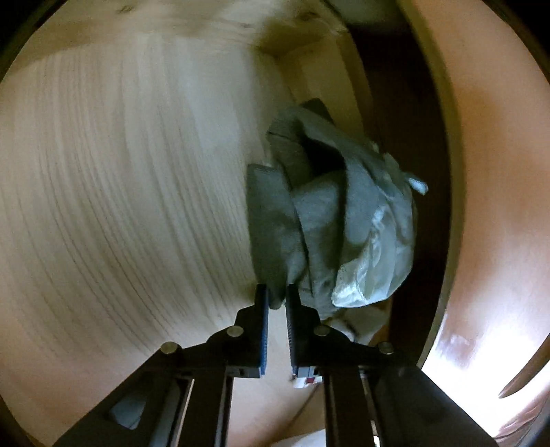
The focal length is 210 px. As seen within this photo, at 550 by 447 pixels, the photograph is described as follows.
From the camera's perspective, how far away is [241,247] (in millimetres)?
125

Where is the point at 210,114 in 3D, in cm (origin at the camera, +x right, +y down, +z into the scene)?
(-3.5, -6.7, 9.8)

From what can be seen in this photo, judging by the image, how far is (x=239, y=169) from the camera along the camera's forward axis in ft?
0.392

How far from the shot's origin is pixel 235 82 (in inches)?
4.18

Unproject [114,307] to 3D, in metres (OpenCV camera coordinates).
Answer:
(-0.068, 0.030, 0.067)

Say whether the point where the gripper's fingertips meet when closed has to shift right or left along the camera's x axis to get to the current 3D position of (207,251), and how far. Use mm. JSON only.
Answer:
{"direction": "left", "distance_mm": 35}

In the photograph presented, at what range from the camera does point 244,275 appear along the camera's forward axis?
0.128 metres

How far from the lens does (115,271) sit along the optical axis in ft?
0.224

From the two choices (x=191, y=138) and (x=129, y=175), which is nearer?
(x=129, y=175)

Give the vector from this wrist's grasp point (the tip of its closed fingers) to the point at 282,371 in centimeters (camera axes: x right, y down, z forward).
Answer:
(0.7, 8.8, 3.3)

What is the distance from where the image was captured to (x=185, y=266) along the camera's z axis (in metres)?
0.096

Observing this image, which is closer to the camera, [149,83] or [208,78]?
[149,83]

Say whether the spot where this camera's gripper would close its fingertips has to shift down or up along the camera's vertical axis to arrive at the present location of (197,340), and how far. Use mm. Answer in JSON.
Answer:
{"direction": "down", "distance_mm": 23}

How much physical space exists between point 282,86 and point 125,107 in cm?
12.6

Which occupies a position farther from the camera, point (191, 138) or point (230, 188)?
point (230, 188)

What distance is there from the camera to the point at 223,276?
0.115 meters

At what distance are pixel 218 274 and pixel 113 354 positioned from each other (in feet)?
0.236

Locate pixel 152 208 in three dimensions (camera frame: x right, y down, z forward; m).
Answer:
(-0.054, -0.012, 0.081)

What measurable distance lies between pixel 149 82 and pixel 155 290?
0.320ft

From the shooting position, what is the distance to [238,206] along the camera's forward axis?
0.121m

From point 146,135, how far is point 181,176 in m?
0.027

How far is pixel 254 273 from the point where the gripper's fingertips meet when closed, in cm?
1.7

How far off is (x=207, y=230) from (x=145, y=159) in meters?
0.048

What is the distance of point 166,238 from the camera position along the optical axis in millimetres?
87

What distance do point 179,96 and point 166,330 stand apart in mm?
117
